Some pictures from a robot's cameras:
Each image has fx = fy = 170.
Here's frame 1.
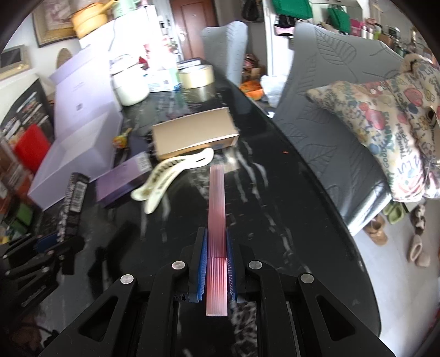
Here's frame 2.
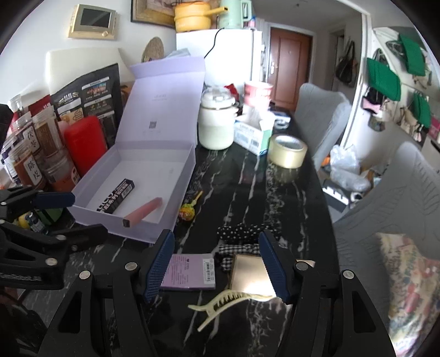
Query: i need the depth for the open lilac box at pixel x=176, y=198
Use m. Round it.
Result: 0.27 m
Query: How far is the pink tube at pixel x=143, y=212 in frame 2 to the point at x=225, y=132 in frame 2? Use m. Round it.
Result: 0.29 m
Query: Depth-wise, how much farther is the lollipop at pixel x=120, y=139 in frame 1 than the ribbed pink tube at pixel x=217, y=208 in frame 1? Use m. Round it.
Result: 0.13 m
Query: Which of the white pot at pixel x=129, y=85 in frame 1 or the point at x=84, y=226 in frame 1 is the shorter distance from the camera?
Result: the point at x=84, y=226 in frame 1
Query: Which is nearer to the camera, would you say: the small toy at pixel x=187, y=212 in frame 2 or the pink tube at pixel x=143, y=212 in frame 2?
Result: the pink tube
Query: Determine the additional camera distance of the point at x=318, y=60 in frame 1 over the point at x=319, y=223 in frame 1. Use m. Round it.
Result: 0.12 m
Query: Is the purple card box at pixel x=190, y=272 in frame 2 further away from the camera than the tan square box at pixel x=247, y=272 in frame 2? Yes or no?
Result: yes
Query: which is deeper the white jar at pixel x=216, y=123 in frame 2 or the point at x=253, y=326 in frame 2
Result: the white jar at pixel x=216, y=123 in frame 2
